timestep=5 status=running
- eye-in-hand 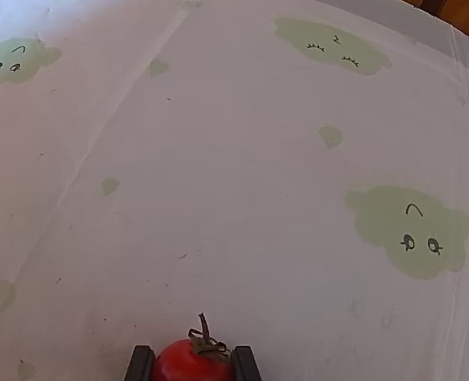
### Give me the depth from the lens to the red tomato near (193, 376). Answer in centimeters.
9.6 cm.

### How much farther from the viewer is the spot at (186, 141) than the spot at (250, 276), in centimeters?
2.7 cm.

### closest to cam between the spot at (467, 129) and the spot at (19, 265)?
The spot at (19, 265).

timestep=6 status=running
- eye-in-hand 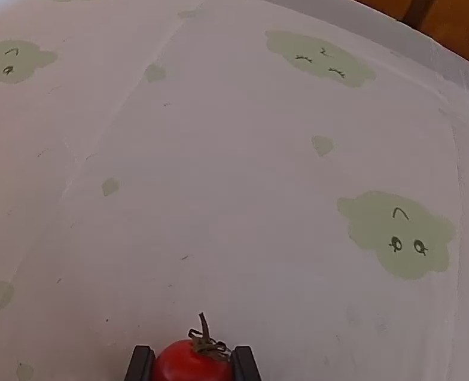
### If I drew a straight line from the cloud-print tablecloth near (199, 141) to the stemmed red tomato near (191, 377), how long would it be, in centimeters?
10.4 cm.

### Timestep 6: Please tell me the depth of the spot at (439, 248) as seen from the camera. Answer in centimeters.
16.1 cm.

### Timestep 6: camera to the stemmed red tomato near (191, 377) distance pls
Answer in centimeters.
9.5 cm.

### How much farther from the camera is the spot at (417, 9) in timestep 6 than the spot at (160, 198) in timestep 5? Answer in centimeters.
13.8 cm.

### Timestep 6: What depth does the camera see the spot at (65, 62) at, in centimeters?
18.3 cm.

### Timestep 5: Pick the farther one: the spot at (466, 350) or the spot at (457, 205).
The spot at (457, 205).

